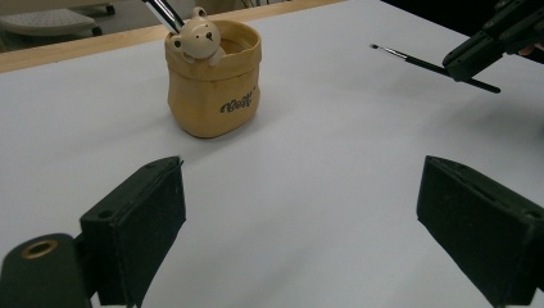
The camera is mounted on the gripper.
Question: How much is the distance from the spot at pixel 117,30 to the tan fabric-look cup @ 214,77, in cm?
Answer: Approx. 185.5cm

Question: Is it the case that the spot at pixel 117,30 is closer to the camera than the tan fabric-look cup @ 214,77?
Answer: No

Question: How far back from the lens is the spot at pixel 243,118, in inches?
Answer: Approx. 10.1in

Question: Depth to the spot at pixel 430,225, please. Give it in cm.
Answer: Approx. 8.8cm

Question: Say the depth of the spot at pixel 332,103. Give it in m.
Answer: Approx. 0.313m

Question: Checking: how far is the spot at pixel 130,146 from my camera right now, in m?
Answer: Approx. 0.239m

